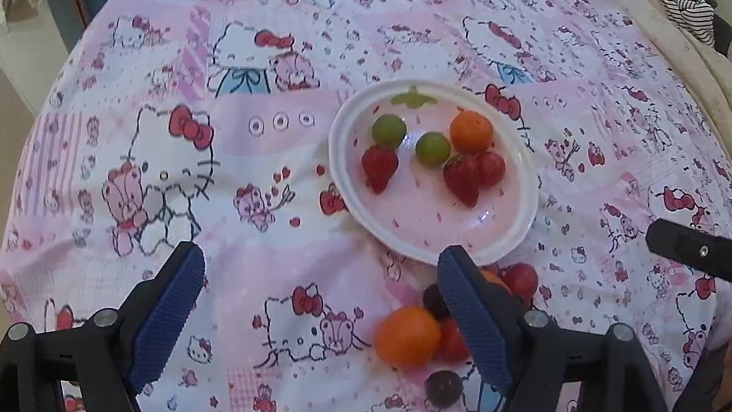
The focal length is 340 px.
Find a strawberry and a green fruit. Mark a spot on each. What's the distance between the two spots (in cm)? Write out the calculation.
Strawberry: pixel (380, 162), depth ≈ 27.7 cm
Green fruit: pixel (433, 149), depth ≈ 29.0 cm
Gap in the image plane ≈ 5.1 cm
Depth gap = 29.0 − 27.7 = 1.3 cm
Straight-line distance = √(gap in the image plane² + depth gap²) = √(5.1² + 1.3²) = 5.3 cm
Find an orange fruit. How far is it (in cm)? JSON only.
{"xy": [408, 335], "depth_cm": 18.3}
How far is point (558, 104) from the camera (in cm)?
34.2
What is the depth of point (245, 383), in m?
0.18
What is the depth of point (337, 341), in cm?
20.2
